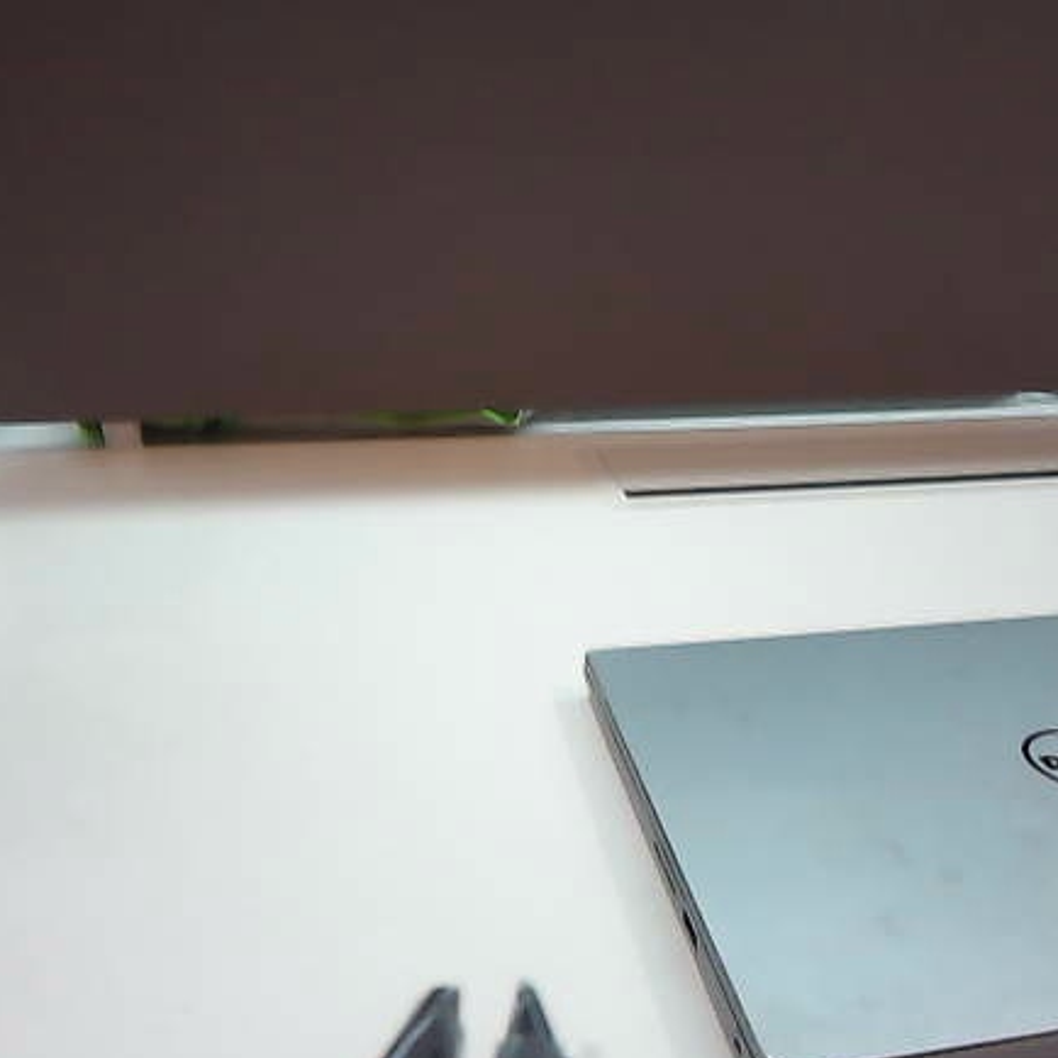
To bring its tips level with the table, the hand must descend 170 mm.
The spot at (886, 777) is 20 mm above the table.
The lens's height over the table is 246 mm.
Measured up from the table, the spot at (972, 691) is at 20 mm.
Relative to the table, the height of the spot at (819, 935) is 20 mm.
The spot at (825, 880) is 20 mm above the table.
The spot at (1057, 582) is 0 mm above the table.
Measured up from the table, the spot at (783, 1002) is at 21 mm.
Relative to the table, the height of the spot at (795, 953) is 21 mm.
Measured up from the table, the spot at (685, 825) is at 20 mm.
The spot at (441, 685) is 0 mm above the table.
